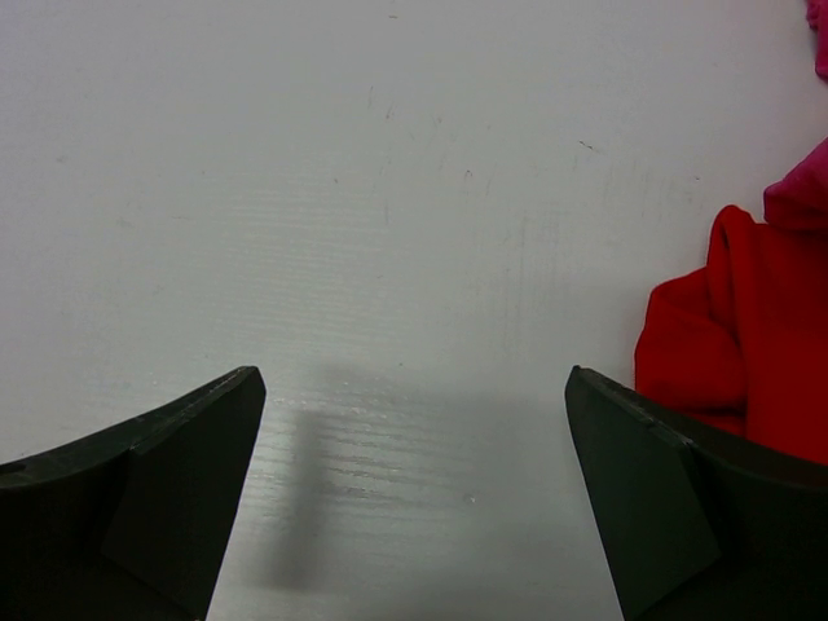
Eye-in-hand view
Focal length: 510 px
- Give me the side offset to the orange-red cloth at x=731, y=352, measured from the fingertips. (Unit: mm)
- right by 101 millimetres
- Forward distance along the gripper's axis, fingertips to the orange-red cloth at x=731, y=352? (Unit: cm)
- approximately 1.2 centimetres
